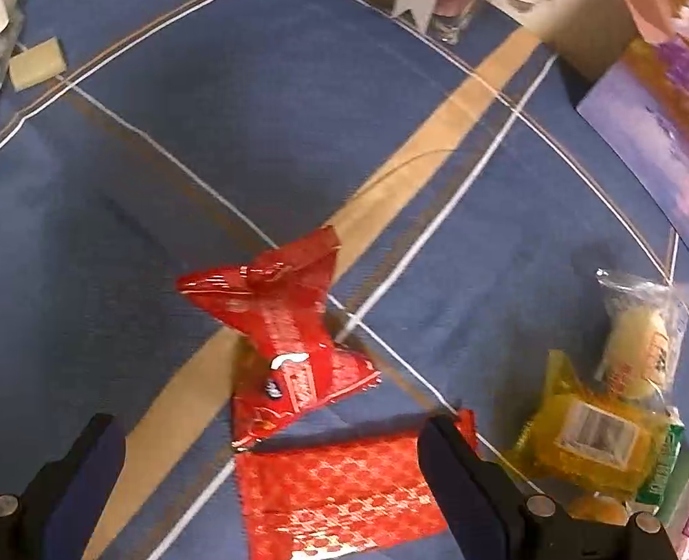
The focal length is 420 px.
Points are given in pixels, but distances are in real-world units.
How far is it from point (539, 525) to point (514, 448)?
0.155m

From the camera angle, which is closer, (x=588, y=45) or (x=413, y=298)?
(x=413, y=298)

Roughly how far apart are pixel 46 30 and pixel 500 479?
37.5cm

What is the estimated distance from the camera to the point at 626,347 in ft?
0.689

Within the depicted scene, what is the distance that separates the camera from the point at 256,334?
144 mm

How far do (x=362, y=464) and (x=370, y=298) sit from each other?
0.079 metres

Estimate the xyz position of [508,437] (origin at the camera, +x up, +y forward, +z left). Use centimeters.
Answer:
(-8.2, 20.5, -9.1)

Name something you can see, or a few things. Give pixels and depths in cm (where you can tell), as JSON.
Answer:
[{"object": "flat red patterned packet", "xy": [338, 512], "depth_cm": 16.6}, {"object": "crumpled red packet", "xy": [283, 329], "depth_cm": 14.5}, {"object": "yellow packet", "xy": [586, 437], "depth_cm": 16.8}, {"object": "wrapped bun", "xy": [641, 329]}]

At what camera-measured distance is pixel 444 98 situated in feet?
0.897

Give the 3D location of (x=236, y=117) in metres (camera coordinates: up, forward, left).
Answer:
(0.095, 0.226, 0.059)

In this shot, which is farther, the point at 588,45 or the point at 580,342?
the point at 588,45

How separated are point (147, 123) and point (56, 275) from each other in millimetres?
101

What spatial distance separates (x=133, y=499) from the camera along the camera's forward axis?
5.92 inches

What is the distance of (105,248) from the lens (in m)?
0.183

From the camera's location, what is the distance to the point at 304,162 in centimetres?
22.6

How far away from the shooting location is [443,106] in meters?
0.270

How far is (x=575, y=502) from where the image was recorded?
20.3 centimetres

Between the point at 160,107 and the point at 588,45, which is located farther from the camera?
the point at 588,45
